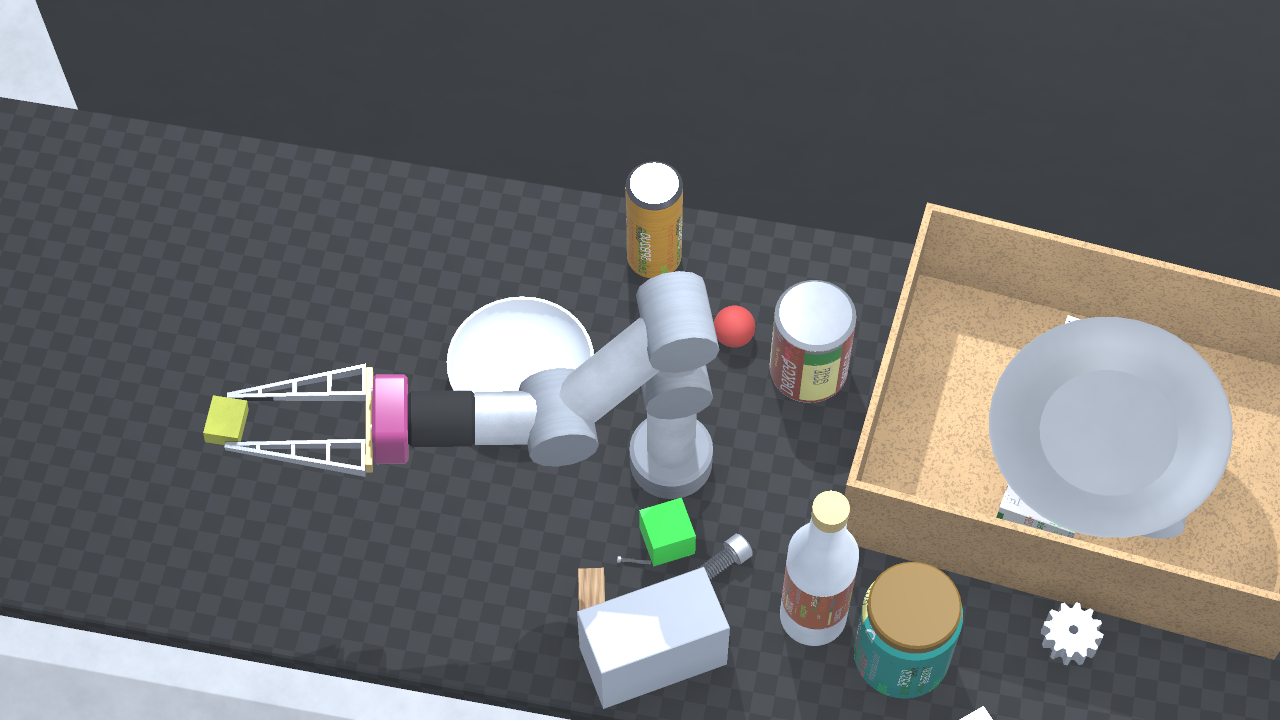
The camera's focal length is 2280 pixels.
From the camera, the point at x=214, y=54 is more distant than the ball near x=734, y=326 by sixty-one centimetres.
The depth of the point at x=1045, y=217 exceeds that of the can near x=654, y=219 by sixty centimetres.
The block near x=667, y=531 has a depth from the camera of two hundred four centimetres.
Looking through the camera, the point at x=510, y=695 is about two hundred one centimetres away.
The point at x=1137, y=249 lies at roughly two hundred seventy-three centimetres from the camera.
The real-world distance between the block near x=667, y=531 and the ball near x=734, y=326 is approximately twenty-two centimetres.
